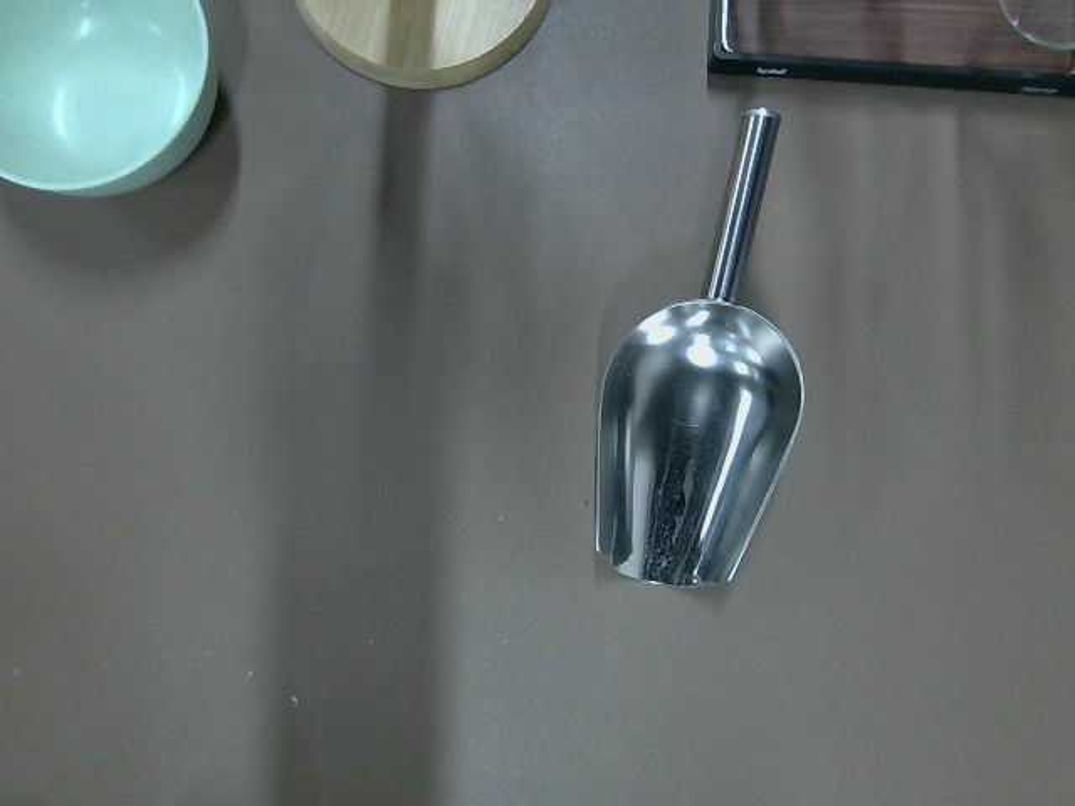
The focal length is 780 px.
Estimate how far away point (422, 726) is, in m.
0.403
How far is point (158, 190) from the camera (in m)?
0.424
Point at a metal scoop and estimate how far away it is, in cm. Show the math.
Pixel: (702, 382)
Edge pixels: (644, 321), (801, 384)
Apparent span = √((801 - 644)² + (384 - 321)²) = 169 px
True span ≈ 8.2 cm
Distance = focal length · true span / apparent span = 780 · 8.2 / 169 = 37.8 cm
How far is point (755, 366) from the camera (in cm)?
37.6
